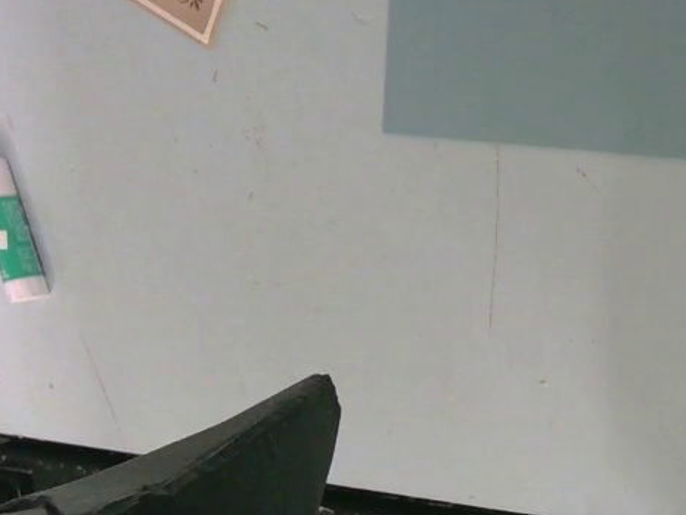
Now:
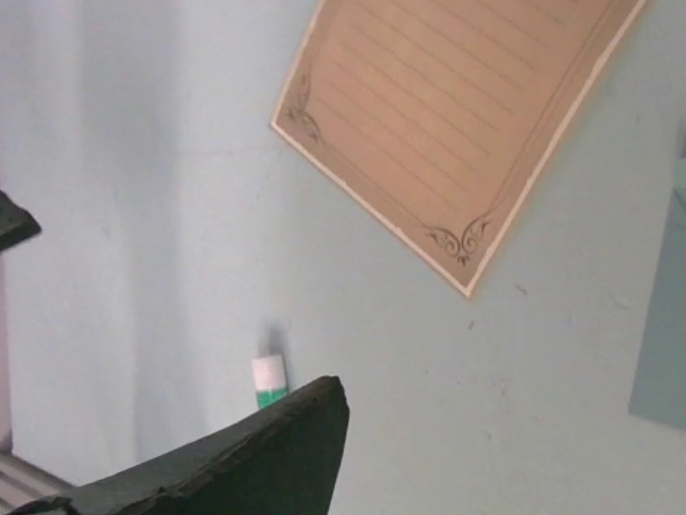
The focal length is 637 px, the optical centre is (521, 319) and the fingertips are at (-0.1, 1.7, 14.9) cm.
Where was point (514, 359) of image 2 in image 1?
[264, 104]
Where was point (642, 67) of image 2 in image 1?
out of view
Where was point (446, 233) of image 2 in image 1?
out of view
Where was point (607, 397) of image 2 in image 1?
[361, 122]
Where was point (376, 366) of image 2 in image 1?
[121, 148]
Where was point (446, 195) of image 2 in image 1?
out of view
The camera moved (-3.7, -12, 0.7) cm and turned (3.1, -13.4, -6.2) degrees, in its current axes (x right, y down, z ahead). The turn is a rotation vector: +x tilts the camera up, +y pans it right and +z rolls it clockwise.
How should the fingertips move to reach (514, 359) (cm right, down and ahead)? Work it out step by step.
In image 1: (264, 104)
Lens distortion: small
Without the rotation = (264, 104) rotated by (-3.1, 13.4, 6.2) degrees = (448, 136)
Disparity in y = 136 - 359 = -223 px
Pixels from centre = 136 - 319 = -183 px
Depth = (focal length * move down - pixels from centre * move ahead) / disparity = (637 * (-12) - (-183) * 0.7) / (-223) = (-7644 - (-128.1)) / (-223) = -7515.9 / (-223) = 33.7 cm
Right of the camera = (x - centre x) * depth / focal length = (514 - 521) * 33.7 / 637 = -0.4 cm
Down from the camera = (y - centre y) * depth / focal length = (359 - 319) * 33.7 / 637 = 2.1 cm
Offset = (right, down, depth) - fingertips = (-0.4, 2.1, 33.7) - (-0.1, 1.7, 14.9) = (-0.3, 0.4, 18.8) cm
Is that point where the fingertips would close? no
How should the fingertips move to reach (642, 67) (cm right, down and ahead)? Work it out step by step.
In image 1: out of view, so can't triangulate
Depth ~ 28.5 cm
Right of the camera = (x - centre x) * depth / focal length = (642 - 521) * 28.5 / 637 = 5.4 cm
Down from the camera = (y - centre y) * depth / focal length = (67 - 319) * 28.5 / 637 = -11.3 cm
Offset = (right, down, depth) - fingertips = (5.4, -11.3, 28.5) - (-0.1, 1.7, 14.9) = (5.5, -13.0, 13.6) cm
Is that point where the fingertips would close? no
